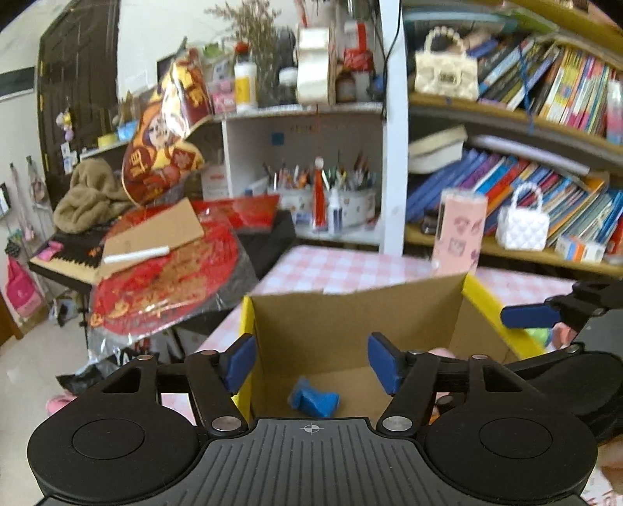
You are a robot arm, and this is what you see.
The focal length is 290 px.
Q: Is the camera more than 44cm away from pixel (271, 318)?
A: No
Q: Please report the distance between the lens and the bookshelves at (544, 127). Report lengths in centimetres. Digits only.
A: 40.1
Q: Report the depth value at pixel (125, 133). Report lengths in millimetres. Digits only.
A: 778
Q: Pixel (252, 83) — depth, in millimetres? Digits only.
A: 579
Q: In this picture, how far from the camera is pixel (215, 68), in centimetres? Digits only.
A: 74.0
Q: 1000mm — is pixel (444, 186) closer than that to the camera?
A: Yes
